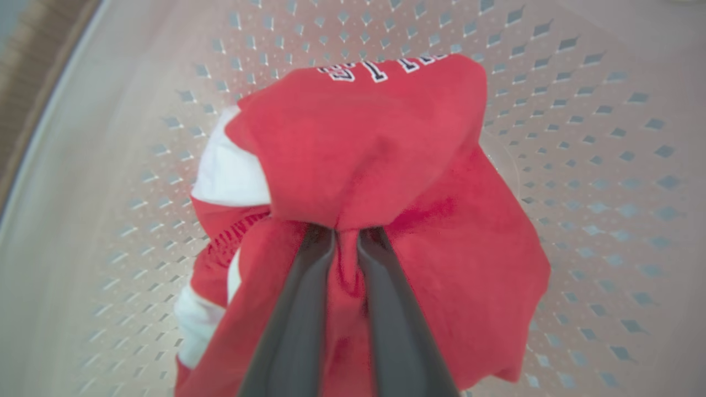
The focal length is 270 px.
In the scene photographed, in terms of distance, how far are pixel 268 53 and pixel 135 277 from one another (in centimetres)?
14.5

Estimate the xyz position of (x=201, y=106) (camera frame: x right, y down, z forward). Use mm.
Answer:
(-79, -43, 137)

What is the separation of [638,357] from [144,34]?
222 mm

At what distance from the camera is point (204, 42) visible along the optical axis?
0.392 ft

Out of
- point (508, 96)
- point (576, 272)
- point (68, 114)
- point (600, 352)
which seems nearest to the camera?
point (68, 114)

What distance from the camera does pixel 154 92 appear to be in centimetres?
11.1

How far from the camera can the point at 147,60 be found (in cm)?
10.2

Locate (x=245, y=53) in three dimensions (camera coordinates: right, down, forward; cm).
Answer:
(-5.8, -7.3, 14.3)

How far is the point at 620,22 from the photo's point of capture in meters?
0.092

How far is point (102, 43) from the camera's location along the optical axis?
0.085m

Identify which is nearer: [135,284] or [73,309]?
[73,309]

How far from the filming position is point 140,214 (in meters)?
0.132

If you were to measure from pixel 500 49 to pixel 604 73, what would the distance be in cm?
4.5

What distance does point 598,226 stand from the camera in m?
0.126

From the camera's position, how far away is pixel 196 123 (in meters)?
0.140

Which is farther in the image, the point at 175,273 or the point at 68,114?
the point at 175,273

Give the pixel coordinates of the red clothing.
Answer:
(381, 149)

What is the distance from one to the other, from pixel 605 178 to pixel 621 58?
5.5 centimetres
